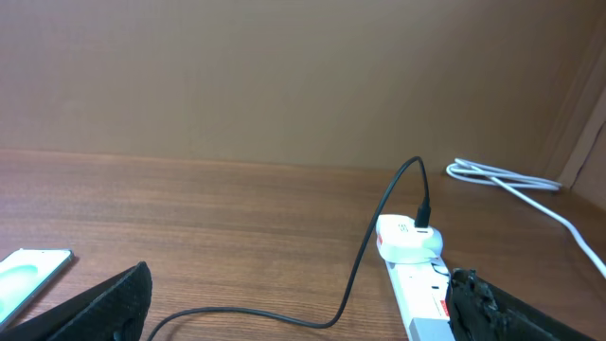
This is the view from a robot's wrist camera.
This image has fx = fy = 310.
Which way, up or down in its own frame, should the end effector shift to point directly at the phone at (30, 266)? The gripper should go down.
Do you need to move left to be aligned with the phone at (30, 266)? yes
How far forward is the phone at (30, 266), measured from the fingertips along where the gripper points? About 18.5 centimetres, forward only.
